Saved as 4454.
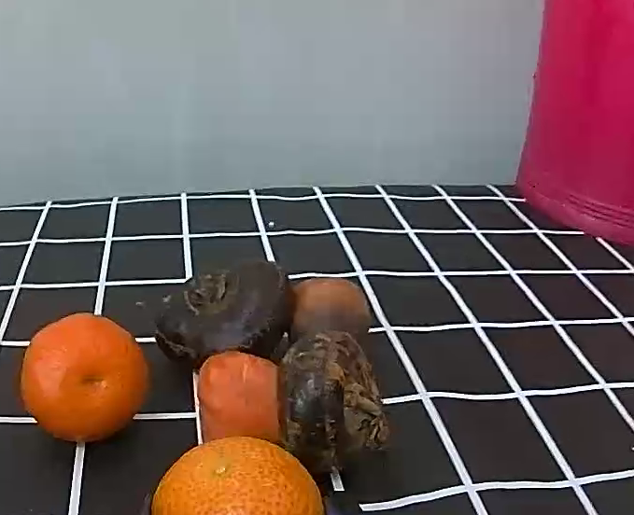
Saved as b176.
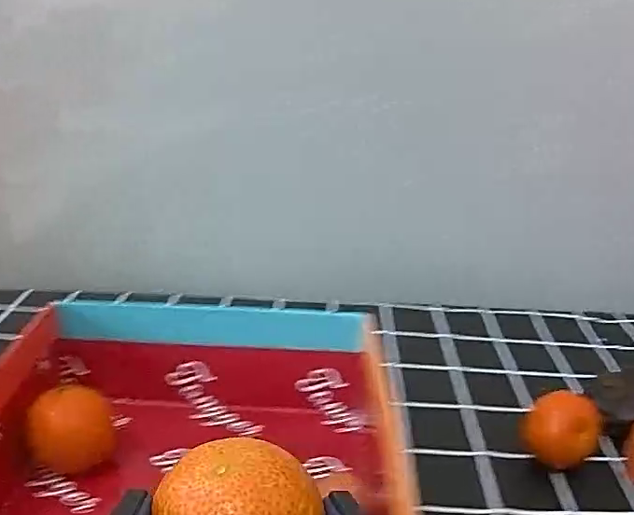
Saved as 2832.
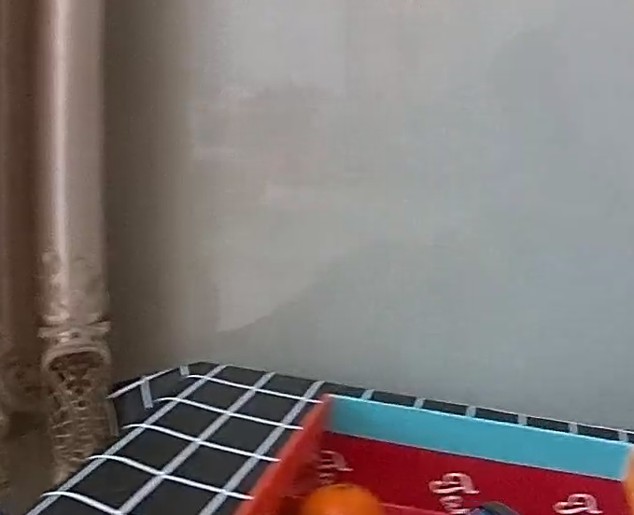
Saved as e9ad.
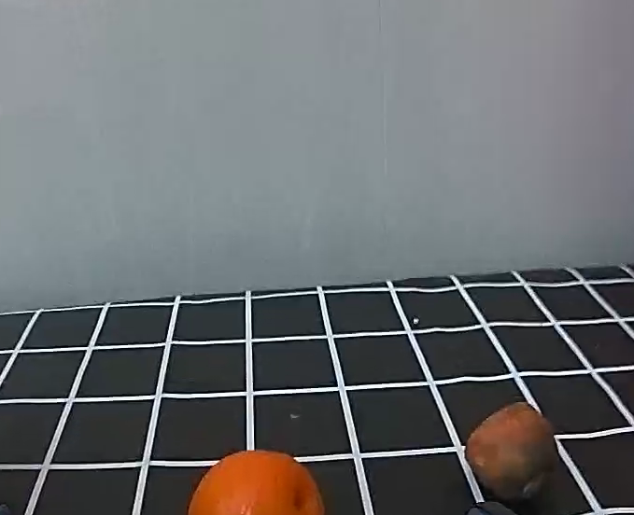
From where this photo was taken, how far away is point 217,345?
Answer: 32.4 cm.
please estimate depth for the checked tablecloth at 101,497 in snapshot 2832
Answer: 33.3 cm.
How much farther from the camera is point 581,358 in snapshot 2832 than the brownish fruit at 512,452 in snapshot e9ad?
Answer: 29.9 cm.
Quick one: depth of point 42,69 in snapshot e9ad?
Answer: 36.1 cm.
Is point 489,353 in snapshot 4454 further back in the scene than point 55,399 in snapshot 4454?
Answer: Yes.
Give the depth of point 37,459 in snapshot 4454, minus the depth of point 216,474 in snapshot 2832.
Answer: -17.8 cm.
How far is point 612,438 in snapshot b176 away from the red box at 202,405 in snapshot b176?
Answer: 22.9 cm.
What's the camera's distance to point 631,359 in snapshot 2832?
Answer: 49.9 cm.
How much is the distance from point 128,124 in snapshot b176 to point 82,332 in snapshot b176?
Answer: 22.2 cm.
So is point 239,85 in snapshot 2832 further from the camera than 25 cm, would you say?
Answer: Yes.
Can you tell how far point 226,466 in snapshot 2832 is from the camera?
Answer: 38.2 cm.
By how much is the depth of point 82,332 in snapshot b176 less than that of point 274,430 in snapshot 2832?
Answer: 8.5 cm.
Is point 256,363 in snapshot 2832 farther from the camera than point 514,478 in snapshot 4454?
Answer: Yes.
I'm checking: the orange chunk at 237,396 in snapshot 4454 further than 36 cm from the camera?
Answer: No.
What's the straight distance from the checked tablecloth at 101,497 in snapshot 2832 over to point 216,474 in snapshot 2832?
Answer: 6.8 cm.
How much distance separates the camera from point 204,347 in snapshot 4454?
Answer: 23.0 cm.
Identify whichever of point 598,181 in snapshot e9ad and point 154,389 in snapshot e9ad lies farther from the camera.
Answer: Point 598,181 in snapshot e9ad.
